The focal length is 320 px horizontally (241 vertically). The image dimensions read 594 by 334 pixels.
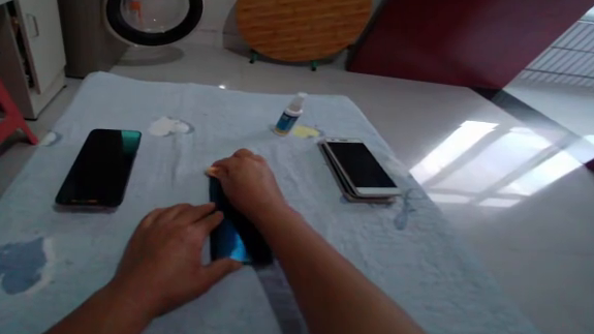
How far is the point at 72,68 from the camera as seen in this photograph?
1.22 metres

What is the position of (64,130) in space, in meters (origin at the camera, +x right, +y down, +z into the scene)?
(-0.368, -0.063, 0.453)

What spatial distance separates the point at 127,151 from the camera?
0.42 m

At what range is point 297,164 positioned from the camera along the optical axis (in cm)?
56.4

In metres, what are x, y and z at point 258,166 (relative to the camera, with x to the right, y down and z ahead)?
(-0.048, 0.001, 0.427)

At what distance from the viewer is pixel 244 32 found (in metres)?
1.73

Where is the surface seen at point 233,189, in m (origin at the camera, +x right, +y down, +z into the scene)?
(-0.077, 0.037, 0.412)

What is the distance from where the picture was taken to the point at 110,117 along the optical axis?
505mm

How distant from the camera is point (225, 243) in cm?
42.5

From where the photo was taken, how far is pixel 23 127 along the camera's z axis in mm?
910

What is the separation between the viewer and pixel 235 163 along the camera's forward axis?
0.42m

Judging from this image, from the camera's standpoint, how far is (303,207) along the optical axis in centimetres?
50.8
